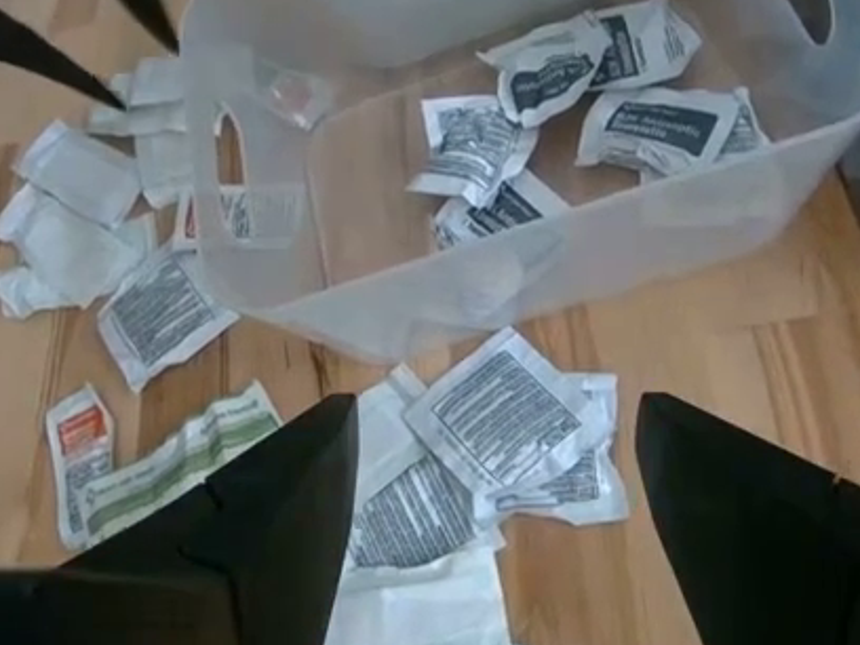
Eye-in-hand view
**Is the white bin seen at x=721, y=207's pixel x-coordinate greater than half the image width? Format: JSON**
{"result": "yes"}

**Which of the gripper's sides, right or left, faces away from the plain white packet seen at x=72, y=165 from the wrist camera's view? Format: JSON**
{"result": "right"}

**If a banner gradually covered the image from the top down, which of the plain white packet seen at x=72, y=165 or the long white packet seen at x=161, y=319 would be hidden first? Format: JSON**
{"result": "the plain white packet"}

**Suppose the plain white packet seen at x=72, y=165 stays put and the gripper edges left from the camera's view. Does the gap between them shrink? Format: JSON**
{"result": "yes"}

